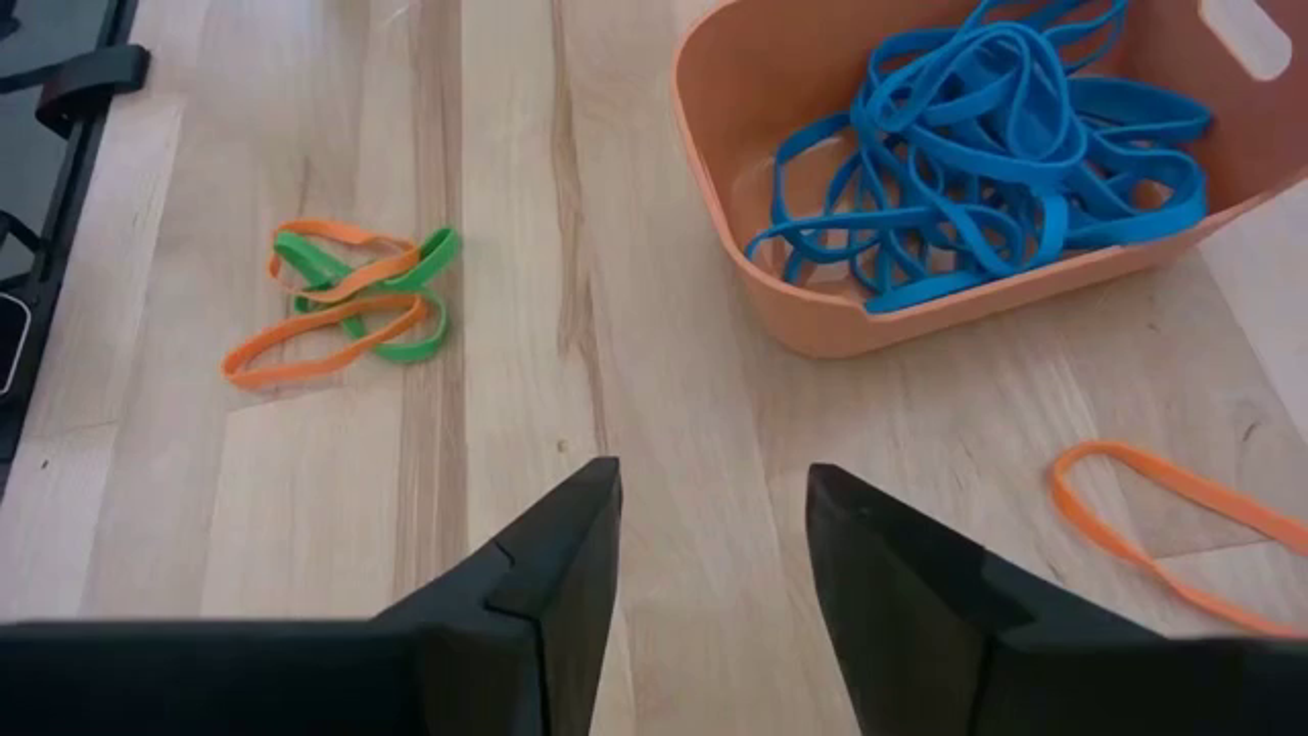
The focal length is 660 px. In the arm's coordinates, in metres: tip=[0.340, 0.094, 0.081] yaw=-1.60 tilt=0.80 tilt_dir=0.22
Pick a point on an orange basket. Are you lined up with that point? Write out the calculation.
Orange basket: pixel (769, 64)
Spot straight below the gripper: (770, 558)
Gap right in the picture: about 0.012 m
Gap up in the picture: about 0.144 m
Picture right, in the arm's axes = (cos(yaw), sin(yaw)) = (cos(-1.60), sin(-1.60)) = (-0.029, -1.000)
Picture up, in the arm's axes = (-sin(yaw), cos(yaw)) = (1.000, -0.029)
Move = gap right * picture right + gap up * picture up = 0.012 * (-0.029, -1.000) + 0.144 * (1.000, -0.029) = (0.144, -0.016) m
Goal = tip + move = (0.340, 0.094) + (0.144, -0.016) = (0.484, 0.078) m
Distance to move = sqrt(0.144^2 + (-0.016)^2) = 0.145 m
Lined up (within 0.02 m)? 0.145 >= 0.02, so no
